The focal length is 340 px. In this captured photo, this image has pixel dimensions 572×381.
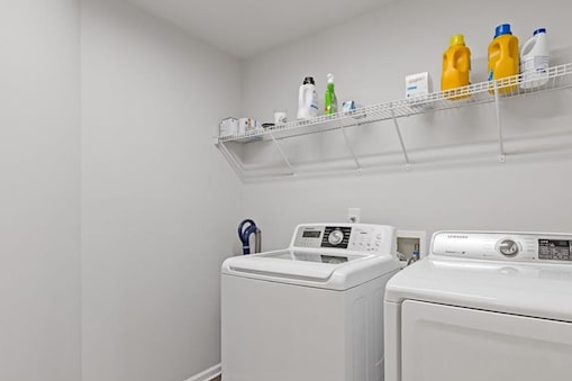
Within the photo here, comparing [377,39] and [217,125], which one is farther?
[217,125]

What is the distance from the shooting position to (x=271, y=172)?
8.80 ft

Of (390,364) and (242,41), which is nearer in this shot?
(390,364)

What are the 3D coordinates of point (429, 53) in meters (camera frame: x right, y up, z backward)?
(0.83, 0.78, -1.95)

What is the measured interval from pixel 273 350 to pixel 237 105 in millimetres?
2062

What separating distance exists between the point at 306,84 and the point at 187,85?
88 cm

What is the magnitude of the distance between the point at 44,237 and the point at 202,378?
1.53 m

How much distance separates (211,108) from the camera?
265 centimetres

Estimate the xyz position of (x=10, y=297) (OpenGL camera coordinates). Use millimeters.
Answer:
(-1139, -443, -1391)

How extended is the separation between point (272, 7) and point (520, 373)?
2.22 metres

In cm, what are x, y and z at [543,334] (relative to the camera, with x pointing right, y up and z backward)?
(65, -37, -83)

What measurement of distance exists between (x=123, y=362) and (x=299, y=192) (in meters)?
1.56

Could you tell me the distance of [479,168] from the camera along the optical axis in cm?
177

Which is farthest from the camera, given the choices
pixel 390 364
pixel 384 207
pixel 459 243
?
pixel 384 207

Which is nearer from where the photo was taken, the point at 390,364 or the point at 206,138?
the point at 390,364

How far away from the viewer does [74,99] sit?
1.81 m

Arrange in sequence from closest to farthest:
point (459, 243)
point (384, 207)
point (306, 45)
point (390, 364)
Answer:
1. point (390, 364)
2. point (459, 243)
3. point (384, 207)
4. point (306, 45)

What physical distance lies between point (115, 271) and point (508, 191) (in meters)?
2.19

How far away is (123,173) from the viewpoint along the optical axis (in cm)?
204

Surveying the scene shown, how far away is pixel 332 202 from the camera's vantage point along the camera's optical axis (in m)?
2.32

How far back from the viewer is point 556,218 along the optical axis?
1552 mm

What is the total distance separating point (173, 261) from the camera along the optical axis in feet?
7.50

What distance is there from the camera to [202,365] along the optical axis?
8.06 ft
